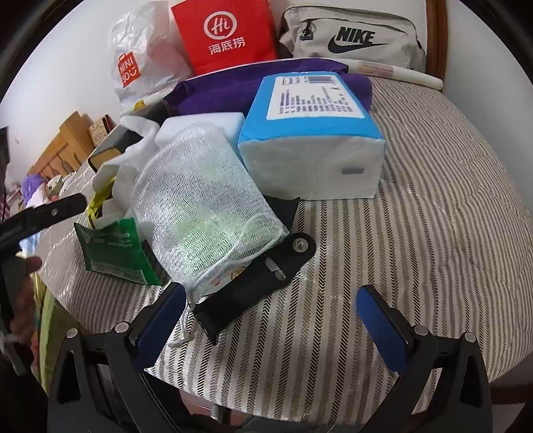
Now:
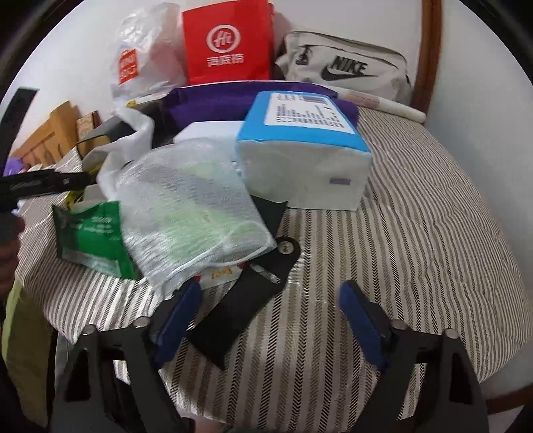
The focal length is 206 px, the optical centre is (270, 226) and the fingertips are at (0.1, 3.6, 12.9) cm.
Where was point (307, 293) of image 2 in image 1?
[323, 290]
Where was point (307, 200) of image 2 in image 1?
[321, 192]
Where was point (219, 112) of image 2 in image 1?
[226, 101]
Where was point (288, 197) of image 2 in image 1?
[300, 192]
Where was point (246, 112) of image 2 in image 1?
[251, 102]
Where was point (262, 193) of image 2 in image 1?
[273, 191]
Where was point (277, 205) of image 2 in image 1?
[289, 203]
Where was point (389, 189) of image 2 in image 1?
[409, 169]
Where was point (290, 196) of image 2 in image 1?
[302, 191]
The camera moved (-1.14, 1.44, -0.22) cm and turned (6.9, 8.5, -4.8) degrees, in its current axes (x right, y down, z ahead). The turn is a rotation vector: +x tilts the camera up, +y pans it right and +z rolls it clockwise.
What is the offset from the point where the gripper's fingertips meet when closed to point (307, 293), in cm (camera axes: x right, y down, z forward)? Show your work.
Match in image 1: (323, 290)
Lens distortion: small
With the camera's turn undone = (323, 290) rotated by (-6.9, -8.5, 4.8) degrees = (286, 319)
Disparity in y = 319 - 293 = 26 px
Pixels from centre = 319 - 226 = 93 px
Depth = (focal length × move down - pixels from centre × move ahead) / disparity = (206 × 1.44 - 93 × (-0.22)) / 26 = (296.64 - (-20.46)) / 26 = 317.1 / 26 = 12.2 cm
Right of the camera ≈ 2.3 cm
Down from the camera ≈ 4.2 cm
Offset = (right, down, depth) - fingertips = (2.3, 4.2, 12.2) - (0.1, 3.6, 12.9) = (2.2, 0.6, -0.7) cm
Would closing now pinch that exact spot? maybe
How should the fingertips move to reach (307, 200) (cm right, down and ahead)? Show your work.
Match in image 1: (321, 192)
Lens distortion: small
With the camera's turn undone = (321, 192) rotated by (-6.9, -8.5, 4.8) degrees = (291, 221)
Disparity in y = 221 - 200 = 21 px
Pixels from centre = 221 - 226 = -5 px
Depth = (focal length × move down - pixels from centre × move ahead) / disparity = (206 × 1.44 - (-5) × (-0.22)) / 21 = (296.64 - 1.1) / 21 = 295.54 / 21 = 14.1 cm
Right of the camera = (x - centre x) × depth / focal length = (307 - 270) × 14.1 / 206 = 2.5 cm
Down from the camera = (y - centre y) × depth / focal length = (200 - 226) × 14.1 / 206 = -1.8 cm
Offset = (right, down, depth) - fingertips = (2.5, -1.8, 14.1) - (0.1, 3.6, 12.9) = (2.4, -5.4, 1.2) cm
Would closing now pinch that exact spot? no
